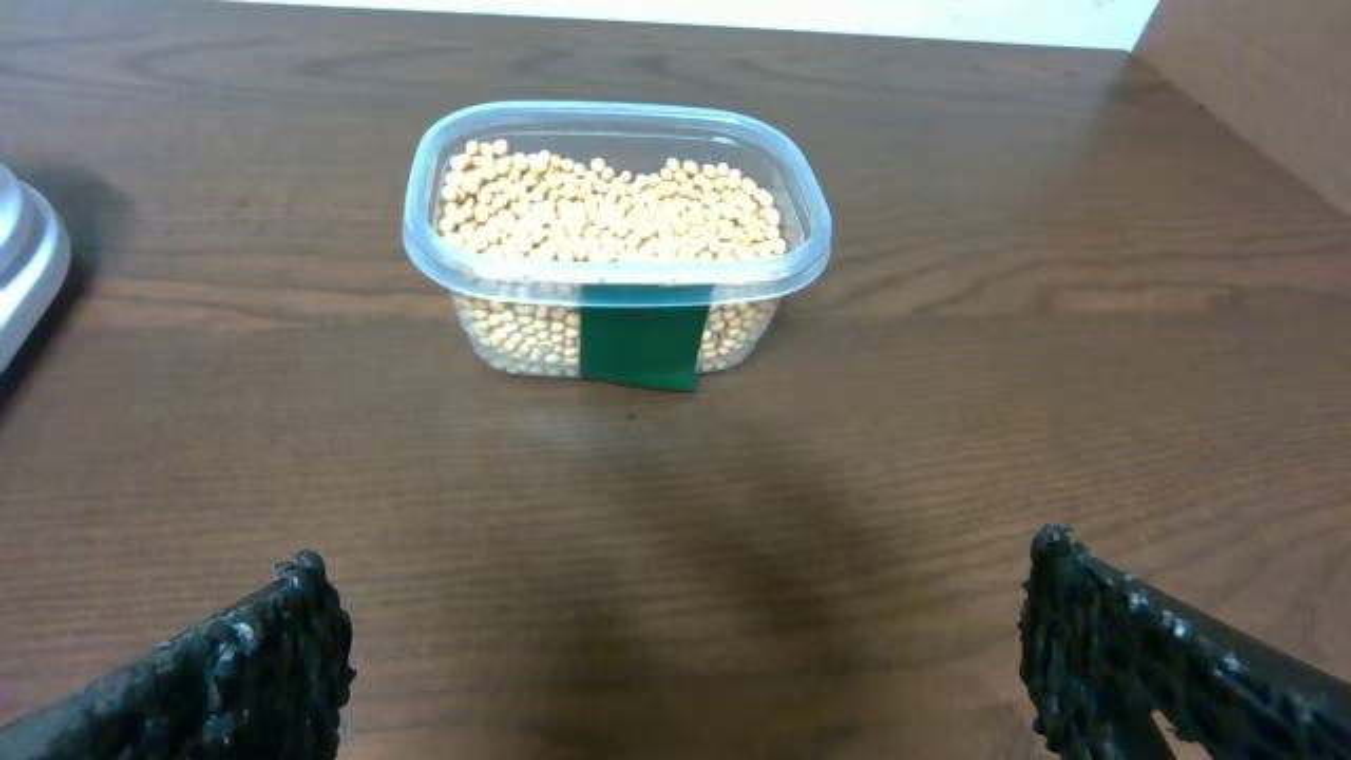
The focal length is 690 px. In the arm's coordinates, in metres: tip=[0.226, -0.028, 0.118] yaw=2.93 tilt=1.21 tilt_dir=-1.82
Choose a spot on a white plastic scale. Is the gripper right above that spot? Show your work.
White plastic scale: pixel (34, 243)
Going straight down, the gripper lands: below the picture
Offset right in the picture ≈ -0.250 m
Offset up in the picture ≈ 0.190 m
Picture right, in the arm's axes = (cos(yaw), sin(yaw)) = (cos(2.93), sin(2.93)) = (-0.978, 0.210)
Picture up, in the arm's axes = (-sin(yaw), cos(yaw)) = (-0.210, -0.978)
Move = offset right * picture right + offset up * picture up = -0.250 * (-0.978, 0.210) + 0.190 * (-0.210, -0.978) = (0.205, -0.238) m
New position = tip + move = (0.226, -0.028) + (0.205, -0.238) = (0.431, -0.266) m
Length of the move = sqrt(0.205^2 + (-0.238)^2) = 0.314 m
Lined up (within 0.02 m)? 0.314 >= 0.02, so no
